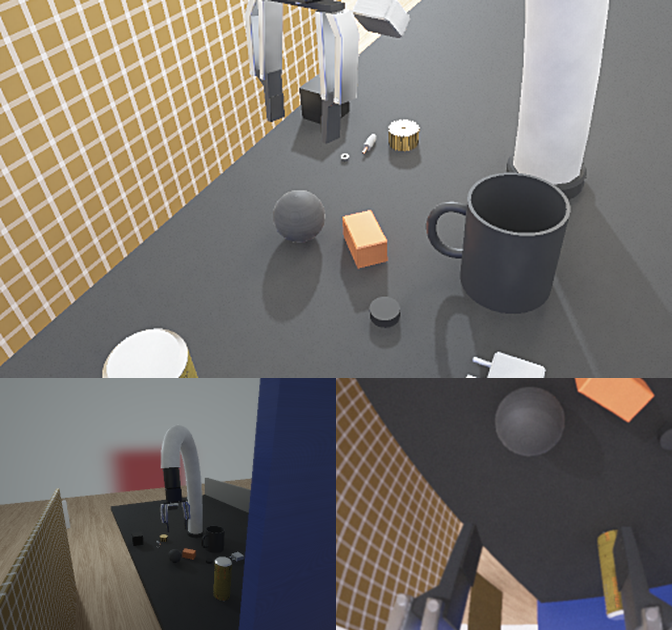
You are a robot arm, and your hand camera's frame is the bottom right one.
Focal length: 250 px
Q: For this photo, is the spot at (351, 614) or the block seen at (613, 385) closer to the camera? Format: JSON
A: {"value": "block seen at (613, 385)"}
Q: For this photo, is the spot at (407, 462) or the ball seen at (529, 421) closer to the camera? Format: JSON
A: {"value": "ball seen at (529, 421)"}
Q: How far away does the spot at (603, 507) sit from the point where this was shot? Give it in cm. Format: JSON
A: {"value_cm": 32.3}
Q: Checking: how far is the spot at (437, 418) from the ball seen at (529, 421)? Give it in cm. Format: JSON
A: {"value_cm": 11.2}
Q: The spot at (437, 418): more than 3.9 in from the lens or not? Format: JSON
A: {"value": true}
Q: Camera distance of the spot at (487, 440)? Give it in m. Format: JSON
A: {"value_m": 0.256}
